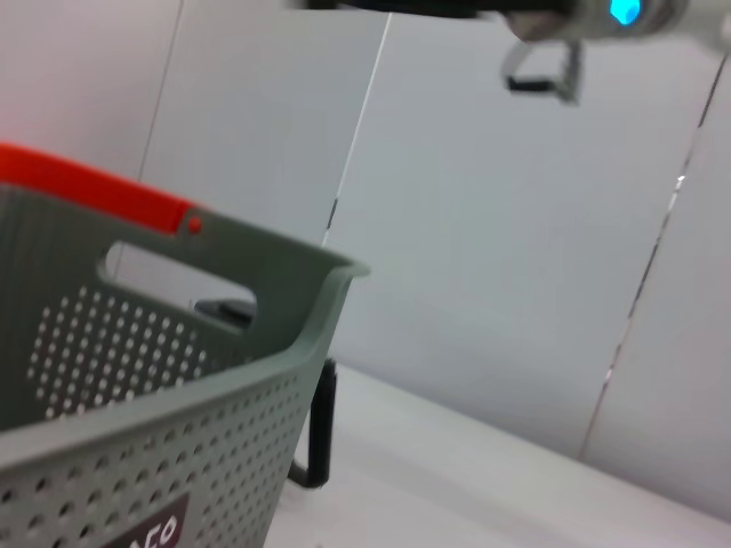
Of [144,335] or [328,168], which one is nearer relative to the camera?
[144,335]

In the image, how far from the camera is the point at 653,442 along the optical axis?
2.595ft

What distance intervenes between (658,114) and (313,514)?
0.58 metres

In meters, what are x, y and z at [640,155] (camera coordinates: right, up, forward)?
(0.315, 0.137, 0.783)

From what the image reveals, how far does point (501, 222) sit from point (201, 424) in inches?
25.67

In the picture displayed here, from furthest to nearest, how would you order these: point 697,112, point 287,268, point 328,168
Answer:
point 328,168 > point 697,112 > point 287,268

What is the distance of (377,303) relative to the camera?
88.7cm

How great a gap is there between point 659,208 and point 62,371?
636 mm

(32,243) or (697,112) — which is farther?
(697,112)

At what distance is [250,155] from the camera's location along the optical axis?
933 millimetres

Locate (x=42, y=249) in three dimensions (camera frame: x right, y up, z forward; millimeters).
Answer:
(-193, 18, 430)

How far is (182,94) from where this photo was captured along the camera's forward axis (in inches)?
37.82

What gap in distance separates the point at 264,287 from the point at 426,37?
560 mm

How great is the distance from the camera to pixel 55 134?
88.2cm

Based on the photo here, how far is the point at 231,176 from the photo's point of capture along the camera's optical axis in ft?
3.10

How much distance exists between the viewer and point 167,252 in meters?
0.42

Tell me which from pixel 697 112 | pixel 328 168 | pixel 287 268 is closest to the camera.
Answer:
pixel 287 268

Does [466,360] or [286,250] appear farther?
[466,360]

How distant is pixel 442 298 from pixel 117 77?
0.51 m

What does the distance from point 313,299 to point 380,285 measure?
50.0 cm

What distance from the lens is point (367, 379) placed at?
0.85 metres

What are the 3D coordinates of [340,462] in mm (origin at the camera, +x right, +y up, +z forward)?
(-14, -157, 590)

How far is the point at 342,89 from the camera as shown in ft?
2.92
